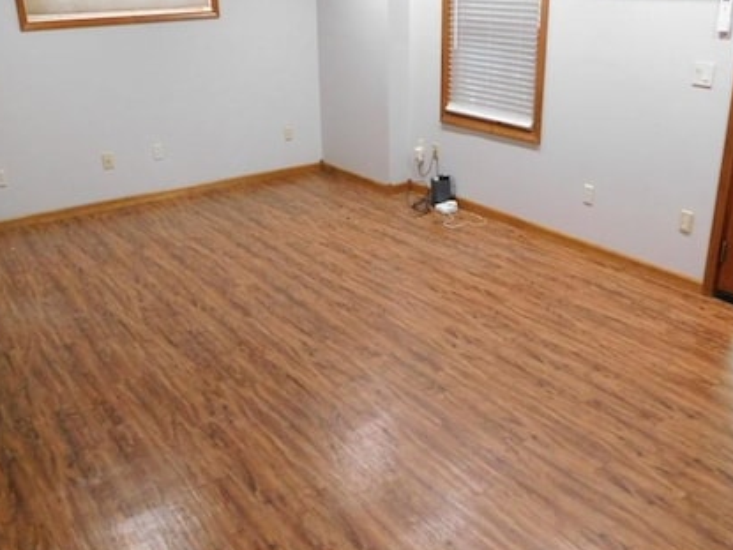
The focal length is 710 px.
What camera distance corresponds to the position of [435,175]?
18.7ft

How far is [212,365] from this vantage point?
3.37m

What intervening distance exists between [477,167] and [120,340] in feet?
9.44

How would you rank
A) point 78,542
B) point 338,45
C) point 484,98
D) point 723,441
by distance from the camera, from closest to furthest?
1. point 78,542
2. point 723,441
3. point 484,98
4. point 338,45

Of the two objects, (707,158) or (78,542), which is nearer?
(78,542)

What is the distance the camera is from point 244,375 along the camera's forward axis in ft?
10.7

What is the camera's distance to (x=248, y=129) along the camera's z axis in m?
6.11

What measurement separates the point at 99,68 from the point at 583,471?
14.6 ft

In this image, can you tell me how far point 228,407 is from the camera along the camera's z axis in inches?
120

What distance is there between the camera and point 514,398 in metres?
3.06

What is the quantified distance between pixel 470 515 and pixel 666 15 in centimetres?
287

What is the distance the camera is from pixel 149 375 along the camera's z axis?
10.8ft

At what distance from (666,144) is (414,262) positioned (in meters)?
1.62

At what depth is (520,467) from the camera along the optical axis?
8.63 feet

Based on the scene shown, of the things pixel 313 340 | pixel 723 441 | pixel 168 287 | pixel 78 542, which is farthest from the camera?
pixel 168 287

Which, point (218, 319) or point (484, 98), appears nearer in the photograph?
point (218, 319)

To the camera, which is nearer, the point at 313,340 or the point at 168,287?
the point at 313,340

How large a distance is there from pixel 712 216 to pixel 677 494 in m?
1.88

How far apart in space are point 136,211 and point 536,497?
414cm

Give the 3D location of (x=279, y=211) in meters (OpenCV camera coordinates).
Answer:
(-0.67, -0.50, 5.56)

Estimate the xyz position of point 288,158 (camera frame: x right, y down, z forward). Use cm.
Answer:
(-70, -105, 643)

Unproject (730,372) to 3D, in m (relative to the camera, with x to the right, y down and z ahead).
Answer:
(1.64, 0.44, 3.23)

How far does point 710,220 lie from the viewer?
3837mm
